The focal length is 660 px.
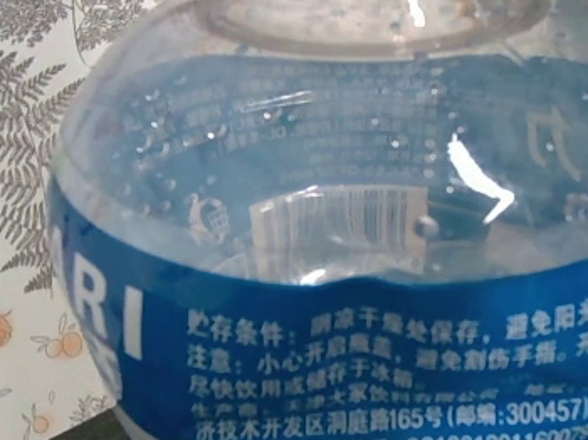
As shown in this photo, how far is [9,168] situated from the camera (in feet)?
1.306

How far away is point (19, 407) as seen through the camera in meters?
0.353

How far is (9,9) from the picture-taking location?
17.06 inches

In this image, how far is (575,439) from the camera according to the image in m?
0.061

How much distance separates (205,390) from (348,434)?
0.043 ft

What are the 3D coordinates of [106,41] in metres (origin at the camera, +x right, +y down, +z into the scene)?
(-0.108, -0.104, 0.412)

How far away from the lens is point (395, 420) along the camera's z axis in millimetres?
56

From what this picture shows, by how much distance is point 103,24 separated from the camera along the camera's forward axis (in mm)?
416

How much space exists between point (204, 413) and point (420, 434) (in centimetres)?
1.9

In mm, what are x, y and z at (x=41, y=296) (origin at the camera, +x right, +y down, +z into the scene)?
(-134, 42, 370)

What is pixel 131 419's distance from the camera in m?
0.066

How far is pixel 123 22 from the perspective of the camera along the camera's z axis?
0.414 meters

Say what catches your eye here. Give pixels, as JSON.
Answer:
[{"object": "blue label", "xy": [385, 288]}]
